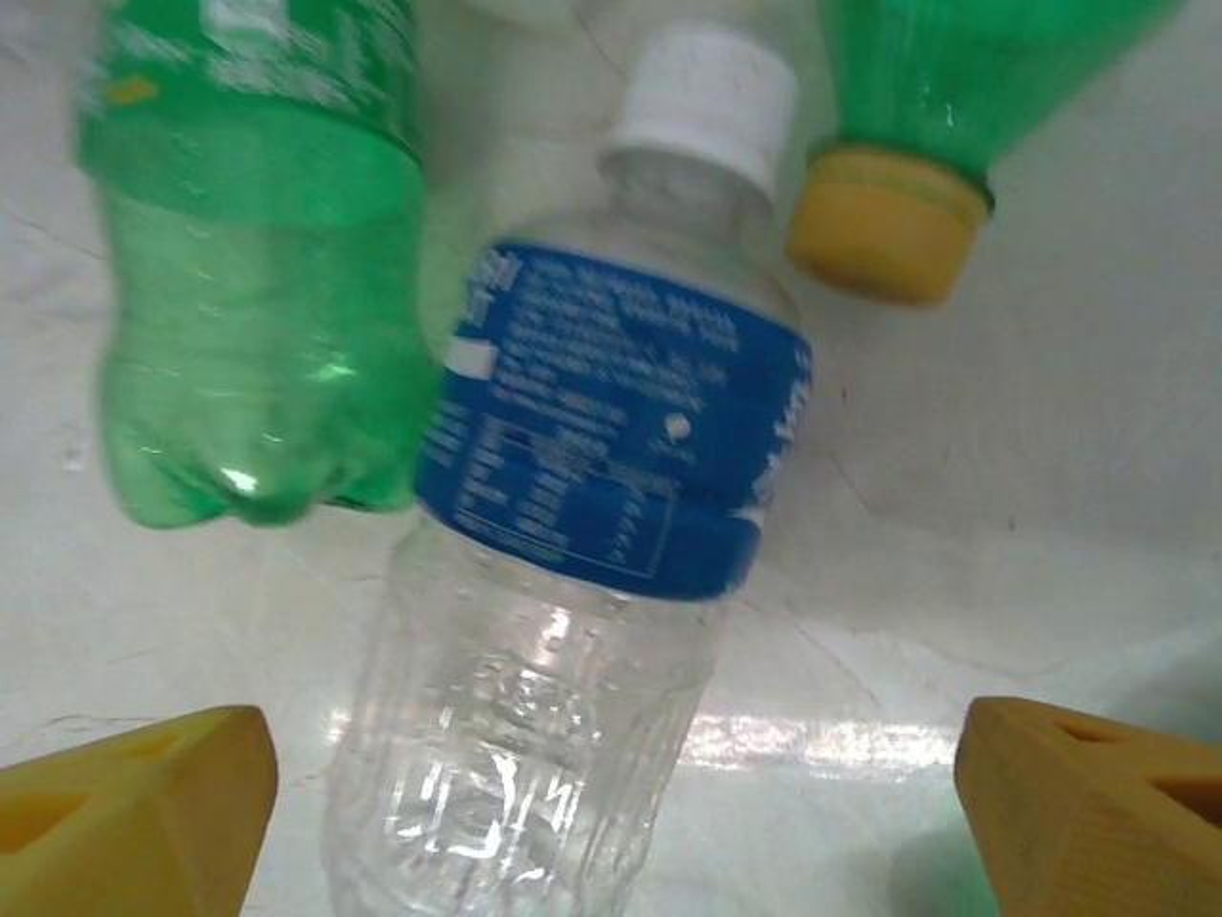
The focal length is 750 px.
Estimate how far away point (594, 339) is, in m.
0.107
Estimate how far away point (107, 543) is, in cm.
19.5
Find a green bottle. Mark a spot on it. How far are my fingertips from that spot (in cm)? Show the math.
Where the fingertips would meet: at (614, 744), depth ≈ 9.3 cm
Green bottle: at (249, 138), depth ≈ 12.2 cm
Ahead = object depth - fingertip depth = 12.2 - 9.3 = 2.9 cm
Right of the fingertips ≈ -5.9 cm
Down from the fingertips ≈ -8.8 cm
Total distance = √(ahead² + right² + down²) = √(2.9² + (-5.9)² + (-8.8)²) = 11.0 cm
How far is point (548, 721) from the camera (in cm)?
11.8
